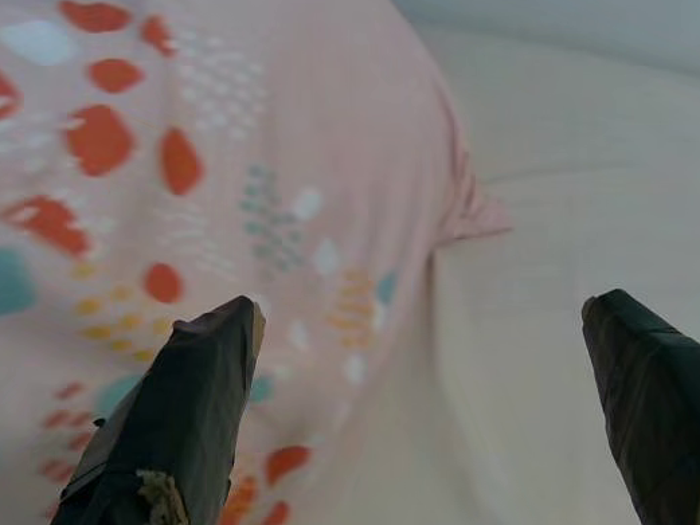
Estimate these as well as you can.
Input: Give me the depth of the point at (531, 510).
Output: Roughly 34.2 centimetres.
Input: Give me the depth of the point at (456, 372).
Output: Roughly 40.7 centimetres.
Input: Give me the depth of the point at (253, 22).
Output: Roughly 31.4 centimetres.
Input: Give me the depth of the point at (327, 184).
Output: Roughly 32.9 centimetres.
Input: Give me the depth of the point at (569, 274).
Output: Roughly 47.0 centimetres.
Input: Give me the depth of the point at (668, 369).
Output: Roughly 7.5 centimetres.
